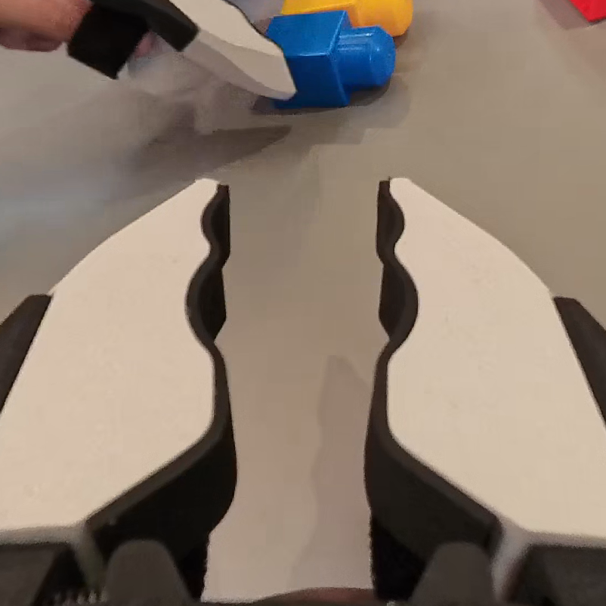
What depth would a depth sensor at the camera report for point column 434, row 230? Answer: 4.2 inches
Compute the depth of point column 468, row 279 in camera coordinates. Answer: 3.8 inches
Report the point-to-point distance between point column 124, row 518 and point column 78, row 172. Answer: 11.2 inches
Which is nearer to us in this shot, point column 391, row 445 or point column 477, row 126? Answer: Point column 391, row 445
How far does point column 124, row 518 lie from the point of view of this shot? Answer: 2.6 inches
Can you tell how much farther the camera is from point column 78, row 172 than from point column 384, row 605? Answer: 10.3 inches
